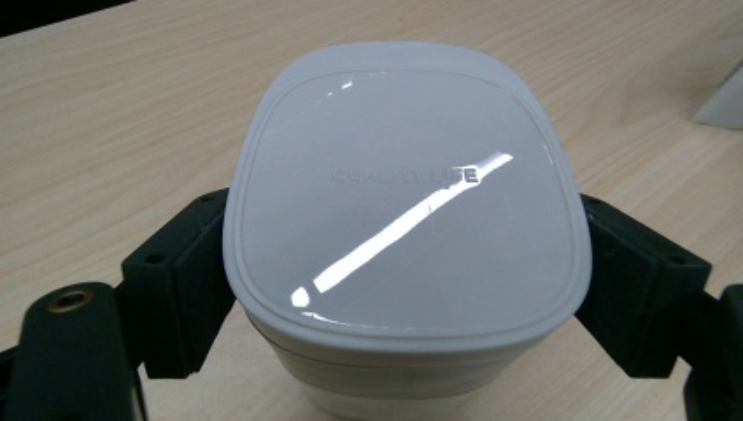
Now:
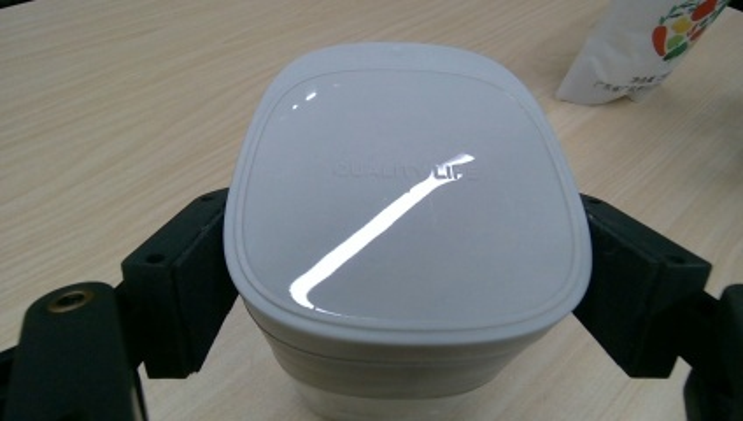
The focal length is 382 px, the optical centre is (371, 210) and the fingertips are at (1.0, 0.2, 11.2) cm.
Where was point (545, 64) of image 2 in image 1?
[674, 80]
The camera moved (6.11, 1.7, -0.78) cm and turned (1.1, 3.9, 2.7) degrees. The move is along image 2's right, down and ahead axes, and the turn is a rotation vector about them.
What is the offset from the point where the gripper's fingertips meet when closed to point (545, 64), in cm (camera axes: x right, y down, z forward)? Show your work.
In image 1: (674, 80)
Lens distortion: small
Without the rotation = (674, 80) rotated by (-1.1, -3.9, -2.7) degrees = (626, 81)
Parallax in x = 626 − 545 = 81 px
Pixels from centre = 626 − 371 = 255 px
Depth = (focal length × move right − pixels from centre × move ahead) ÷ parallax = (382 × 6.11 − 255 × (-0.78)) ÷ 81 = (2334.02 − (-198.9)) ÷ 81 = 2532.92 ÷ 81 = 31.3 cm
Right of the camera ≈ 14.4 cm
Down from the camera ≈ -12.1 cm
Offset = (right, down, depth) − fingertips = (14.4, -12.1, 31.3) − (1.0, 0.2, 11.2) = (13.4, -12.3, 20.1) cm
Is that point where the fingertips would close? no
